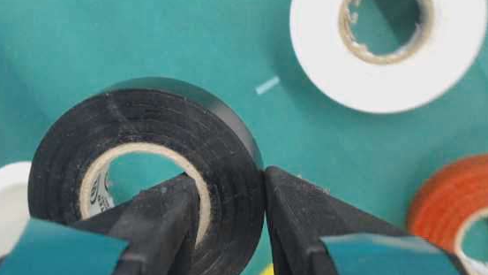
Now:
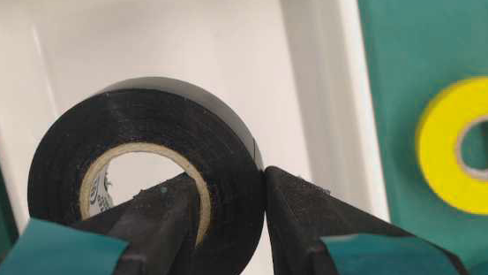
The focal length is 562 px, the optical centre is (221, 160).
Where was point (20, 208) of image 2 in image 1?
out of view
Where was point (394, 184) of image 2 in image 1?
out of view
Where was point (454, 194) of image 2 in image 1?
out of view
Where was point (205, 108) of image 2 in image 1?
moved
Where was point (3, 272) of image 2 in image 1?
on the gripper
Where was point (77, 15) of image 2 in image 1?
out of view
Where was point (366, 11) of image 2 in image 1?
hidden
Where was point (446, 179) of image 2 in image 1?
out of view
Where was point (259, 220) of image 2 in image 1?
on the gripper
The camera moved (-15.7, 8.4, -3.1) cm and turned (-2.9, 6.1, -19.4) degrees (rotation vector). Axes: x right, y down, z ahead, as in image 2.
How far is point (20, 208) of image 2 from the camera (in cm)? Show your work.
Match in image 1: out of view, so can't triangulate
Depth by eye ≈ 34.3 cm
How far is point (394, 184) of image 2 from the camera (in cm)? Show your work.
Match in image 1: out of view, so can't triangulate
Depth by eye ≈ 33.6 cm
